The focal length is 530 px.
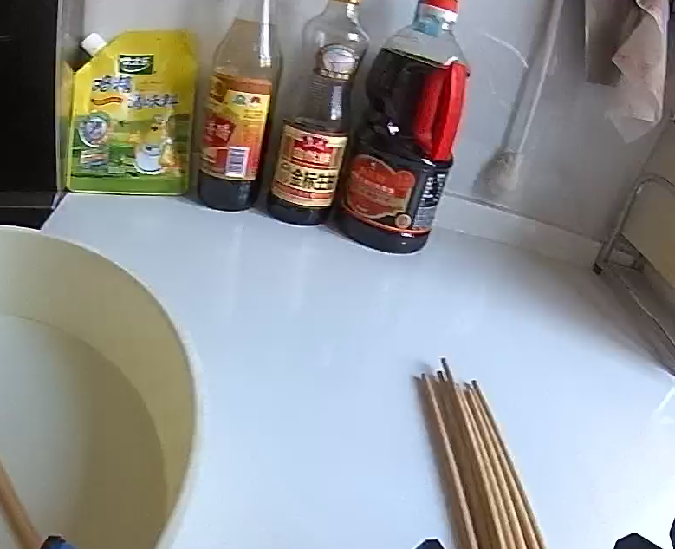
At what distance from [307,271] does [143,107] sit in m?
0.243

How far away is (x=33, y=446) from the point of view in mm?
207

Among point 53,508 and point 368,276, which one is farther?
point 368,276

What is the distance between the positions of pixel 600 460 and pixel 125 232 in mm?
435

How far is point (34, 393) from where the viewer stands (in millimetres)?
235

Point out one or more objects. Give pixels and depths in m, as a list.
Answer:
- white basin (178, 380): 0.211 m

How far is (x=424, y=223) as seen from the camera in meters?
0.528

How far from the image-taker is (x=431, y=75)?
46.1cm

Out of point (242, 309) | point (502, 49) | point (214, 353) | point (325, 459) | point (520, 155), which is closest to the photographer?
point (325, 459)

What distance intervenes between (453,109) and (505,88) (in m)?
0.149

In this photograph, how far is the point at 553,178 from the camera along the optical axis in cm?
62.6

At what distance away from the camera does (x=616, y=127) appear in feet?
1.784

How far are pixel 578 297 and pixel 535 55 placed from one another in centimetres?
28.2

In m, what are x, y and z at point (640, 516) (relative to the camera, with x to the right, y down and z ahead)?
(0.227, 0.153, 0.309)

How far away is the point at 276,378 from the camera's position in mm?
329

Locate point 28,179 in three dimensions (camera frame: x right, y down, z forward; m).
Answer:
(-0.295, -0.110, 0.458)

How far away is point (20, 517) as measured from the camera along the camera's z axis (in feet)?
0.562

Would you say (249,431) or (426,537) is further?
(249,431)
